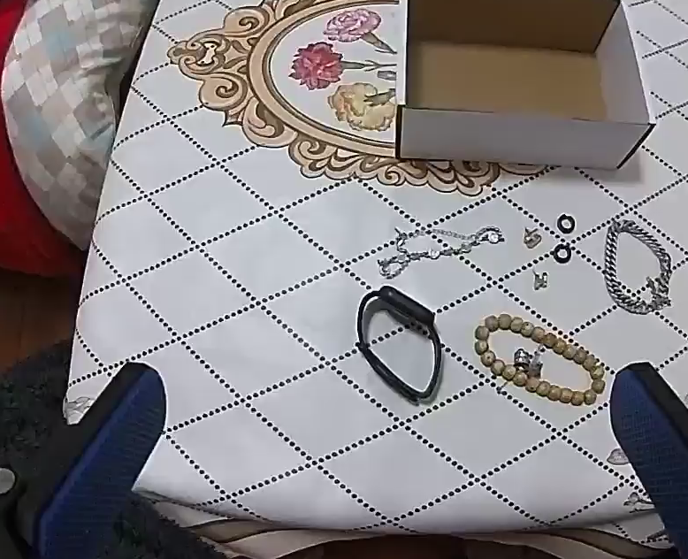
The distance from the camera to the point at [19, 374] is 37.4 centimeters.
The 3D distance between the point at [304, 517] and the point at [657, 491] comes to 29.0 centimeters.
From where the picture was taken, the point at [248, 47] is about 43.1 centimeters away.
